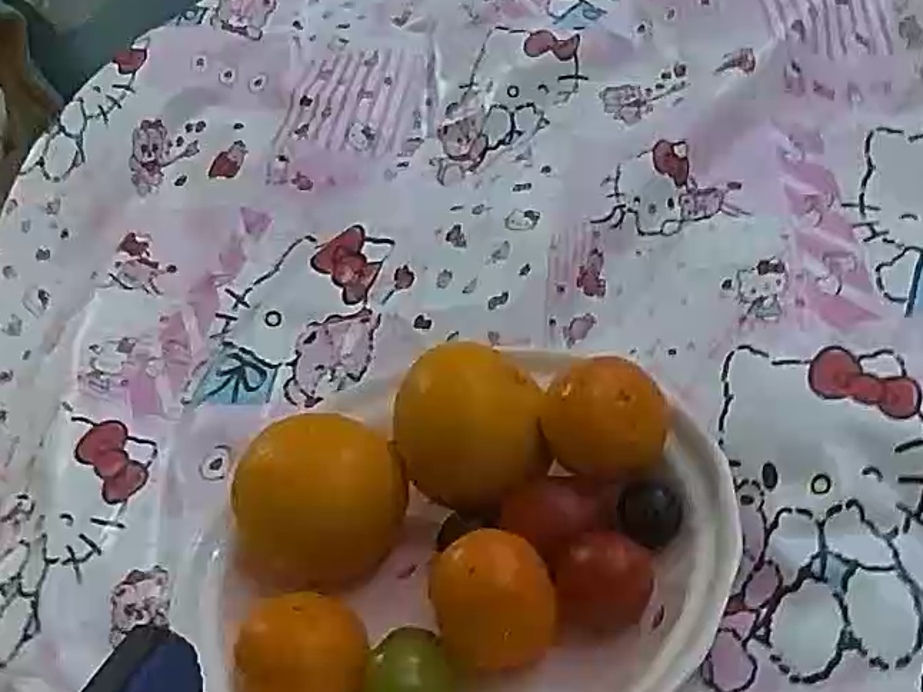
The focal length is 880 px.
If a pointer moved straight across the picture from right to left, would it pass the softer-looking tomatoes before the oranges?
Yes.
Sliding the softer-looking tomatoes straight sideways out of the frame, which way is the shorter trip, right or left?
Right.
Where would you grab the oranges, its right or left side, to pull it in toward the middle of the image?
Right.
